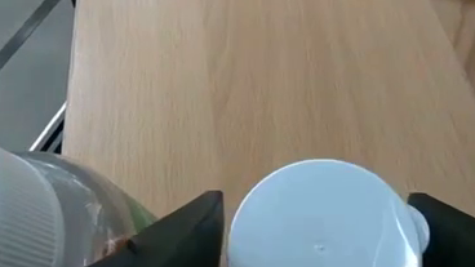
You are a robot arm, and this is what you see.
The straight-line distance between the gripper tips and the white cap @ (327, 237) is 3.3 centimetres.
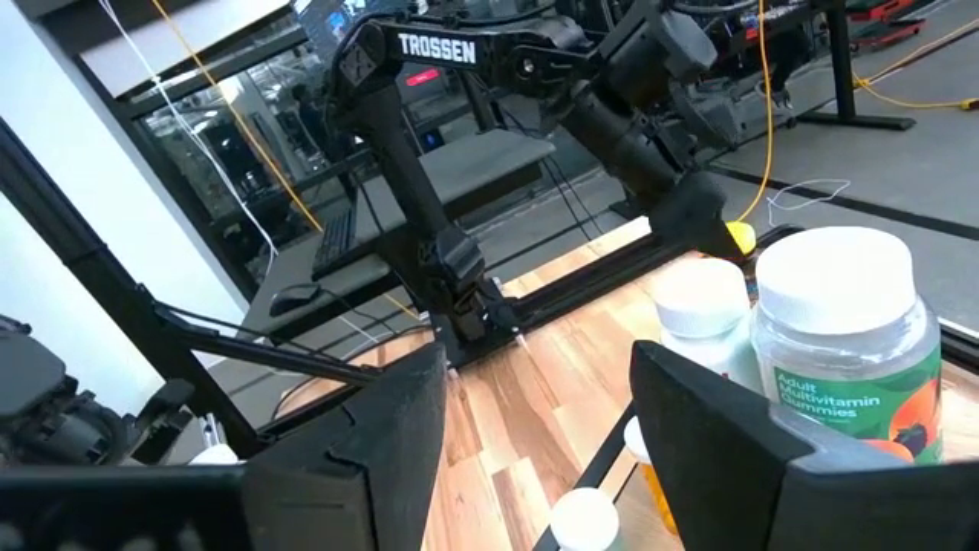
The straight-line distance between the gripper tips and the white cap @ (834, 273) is 13.4 centimetres.
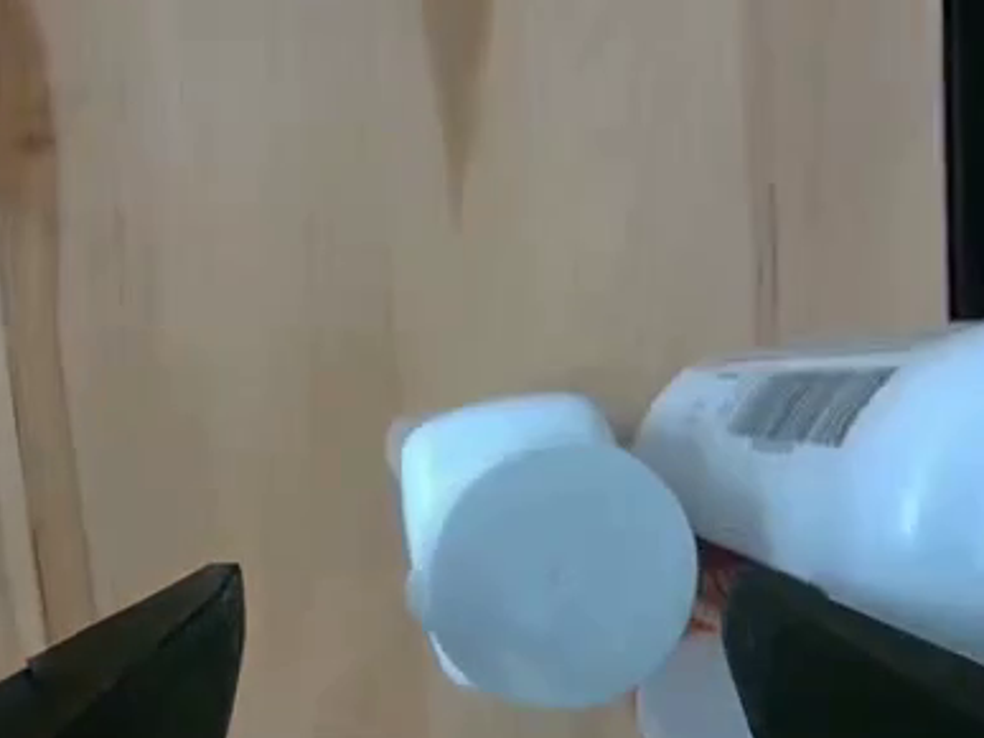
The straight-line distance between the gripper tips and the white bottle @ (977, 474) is 5.9 centimetres.
